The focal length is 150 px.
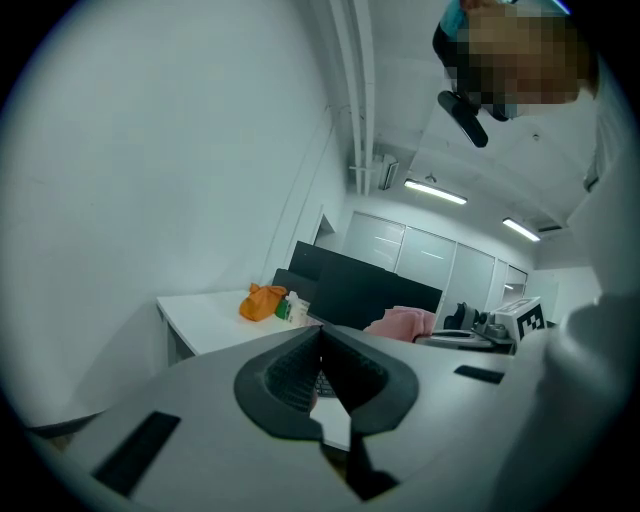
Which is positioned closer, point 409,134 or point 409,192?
point 409,134

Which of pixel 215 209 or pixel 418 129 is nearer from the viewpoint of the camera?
pixel 215 209

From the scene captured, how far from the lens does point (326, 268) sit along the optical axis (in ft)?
2.371

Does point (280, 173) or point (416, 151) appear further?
point (416, 151)

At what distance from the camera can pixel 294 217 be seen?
1.485 meters

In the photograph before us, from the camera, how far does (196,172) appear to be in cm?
49.9

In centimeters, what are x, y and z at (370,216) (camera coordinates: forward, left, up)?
(335.6, -117.3, 87.9)

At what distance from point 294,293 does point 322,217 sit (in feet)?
5.770

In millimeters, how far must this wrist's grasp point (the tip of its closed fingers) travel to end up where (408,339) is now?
138

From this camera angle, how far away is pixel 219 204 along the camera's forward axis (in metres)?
0.682

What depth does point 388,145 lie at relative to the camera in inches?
100.30

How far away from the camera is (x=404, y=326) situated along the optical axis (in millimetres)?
176

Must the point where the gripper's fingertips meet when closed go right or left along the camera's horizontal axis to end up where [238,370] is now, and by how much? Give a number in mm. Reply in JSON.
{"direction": "left", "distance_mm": 44}

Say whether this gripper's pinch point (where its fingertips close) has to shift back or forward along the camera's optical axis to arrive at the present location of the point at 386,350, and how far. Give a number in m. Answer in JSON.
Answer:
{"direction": "back", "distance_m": 0.041}

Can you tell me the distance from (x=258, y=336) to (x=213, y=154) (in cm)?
84.6

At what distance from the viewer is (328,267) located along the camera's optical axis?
28.36 inches

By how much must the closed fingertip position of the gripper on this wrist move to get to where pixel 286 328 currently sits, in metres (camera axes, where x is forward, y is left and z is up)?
(0.611, 0.180, -0.330)

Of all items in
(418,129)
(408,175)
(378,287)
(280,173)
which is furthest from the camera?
(408,175)

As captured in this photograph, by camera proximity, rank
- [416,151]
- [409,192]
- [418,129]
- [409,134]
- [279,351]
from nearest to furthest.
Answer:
[279,351] < [418,129] < [409,134] < [416,151] < [409,192]

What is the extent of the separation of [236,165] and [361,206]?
10.375 feet

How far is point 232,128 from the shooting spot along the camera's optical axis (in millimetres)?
560

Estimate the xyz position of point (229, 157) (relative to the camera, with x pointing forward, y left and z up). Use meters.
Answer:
(0.628, 0.464, 0.497)

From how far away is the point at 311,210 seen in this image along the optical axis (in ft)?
5.987

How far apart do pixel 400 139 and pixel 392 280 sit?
312.5 cm

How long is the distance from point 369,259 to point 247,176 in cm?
294.3

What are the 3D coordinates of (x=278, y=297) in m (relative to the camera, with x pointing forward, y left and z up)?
(0.820, 0.235, -0.246)

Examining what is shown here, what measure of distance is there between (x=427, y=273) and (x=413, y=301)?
304.6 centimetres
